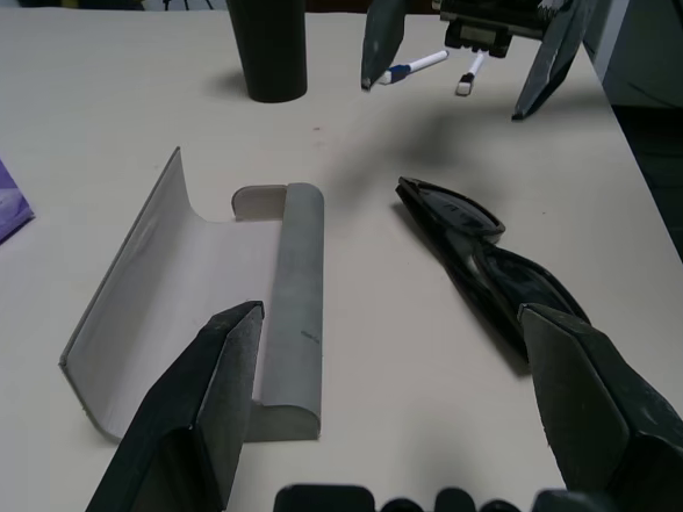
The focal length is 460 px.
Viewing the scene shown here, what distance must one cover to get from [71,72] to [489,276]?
0.57 m

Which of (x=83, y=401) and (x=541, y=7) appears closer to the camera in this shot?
(x=83, y=401)

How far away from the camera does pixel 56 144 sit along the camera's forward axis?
1.316ft

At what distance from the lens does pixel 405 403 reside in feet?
0.61

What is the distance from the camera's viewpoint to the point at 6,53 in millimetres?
636

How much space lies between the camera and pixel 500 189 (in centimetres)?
30.6

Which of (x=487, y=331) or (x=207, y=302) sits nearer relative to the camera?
(x=487, y=331)

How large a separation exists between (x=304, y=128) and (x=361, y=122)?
50 millimetres

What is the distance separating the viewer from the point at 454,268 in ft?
0.79

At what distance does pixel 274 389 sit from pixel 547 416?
0.321ft

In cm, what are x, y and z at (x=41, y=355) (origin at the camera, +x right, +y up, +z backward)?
(-14.4, -4.8, -21.9)

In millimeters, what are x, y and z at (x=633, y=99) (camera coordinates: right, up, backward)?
(1076, 578, -1665)

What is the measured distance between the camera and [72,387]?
157 millimetres

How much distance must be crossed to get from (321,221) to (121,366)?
0.419 feet

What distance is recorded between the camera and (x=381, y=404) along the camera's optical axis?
0.19 m

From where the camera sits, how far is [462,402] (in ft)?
0.61

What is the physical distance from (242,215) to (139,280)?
3.58 inches

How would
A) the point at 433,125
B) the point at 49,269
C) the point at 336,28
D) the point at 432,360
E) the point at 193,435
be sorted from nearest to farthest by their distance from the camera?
the point at 193,435, the point at 432,360, the point at 49,269, the point at 433,125, the point at 336,28

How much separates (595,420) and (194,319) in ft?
0.63

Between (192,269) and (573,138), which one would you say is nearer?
(192,269)

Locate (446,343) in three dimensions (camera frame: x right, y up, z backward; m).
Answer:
(0.048, -0.040, -0.209)

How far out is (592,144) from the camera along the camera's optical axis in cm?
34.7

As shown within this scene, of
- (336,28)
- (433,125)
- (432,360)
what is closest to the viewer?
(432,360)
